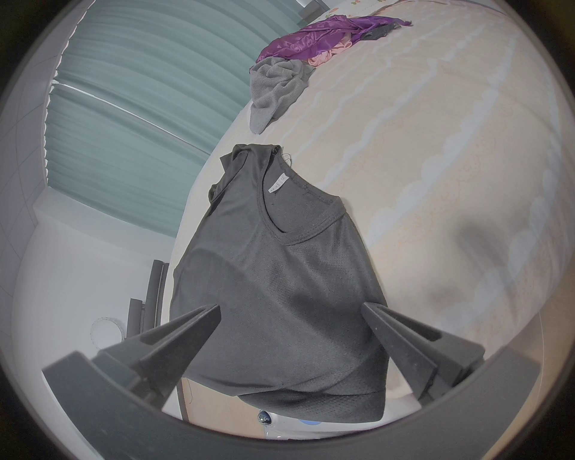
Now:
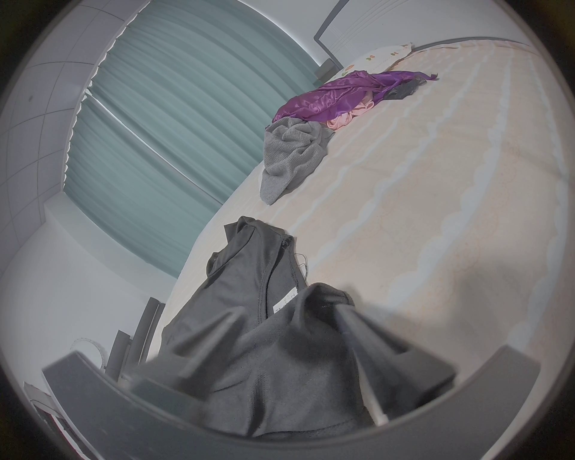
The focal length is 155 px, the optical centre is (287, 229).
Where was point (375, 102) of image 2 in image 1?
[352, 42]
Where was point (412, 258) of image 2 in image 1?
[358, 135]
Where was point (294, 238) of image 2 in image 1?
[281, 147]
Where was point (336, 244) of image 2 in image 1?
[311, 140]
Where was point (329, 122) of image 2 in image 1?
[310, 60]
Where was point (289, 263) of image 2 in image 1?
[278, 161]
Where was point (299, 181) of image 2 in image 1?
[283, 110]
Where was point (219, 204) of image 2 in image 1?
[206, 154]
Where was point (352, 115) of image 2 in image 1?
[332, 53]
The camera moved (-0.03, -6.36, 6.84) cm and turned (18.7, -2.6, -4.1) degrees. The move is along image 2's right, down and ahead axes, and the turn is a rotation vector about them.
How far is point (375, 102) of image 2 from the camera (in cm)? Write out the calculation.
Match in image 1: (352, 42)
Lens distortion: too large to triangulate
Depth by eye ≈ 27.3 cm
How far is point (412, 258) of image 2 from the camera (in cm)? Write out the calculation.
Match in image 1: (358, 135)
Lens distortion: too large to triangulate
Depth by eye ≈ 8.8 cm
